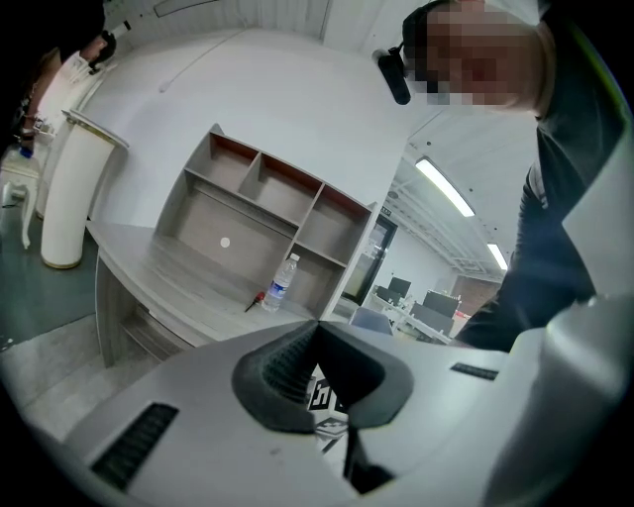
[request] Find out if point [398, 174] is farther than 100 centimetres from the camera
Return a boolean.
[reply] True
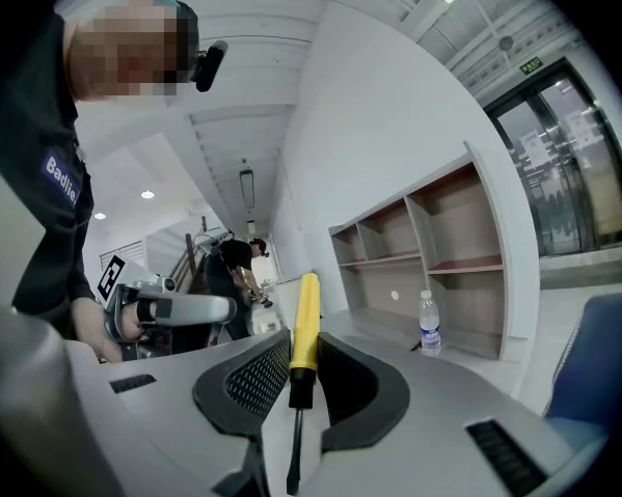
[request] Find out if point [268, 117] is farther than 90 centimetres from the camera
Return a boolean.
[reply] True
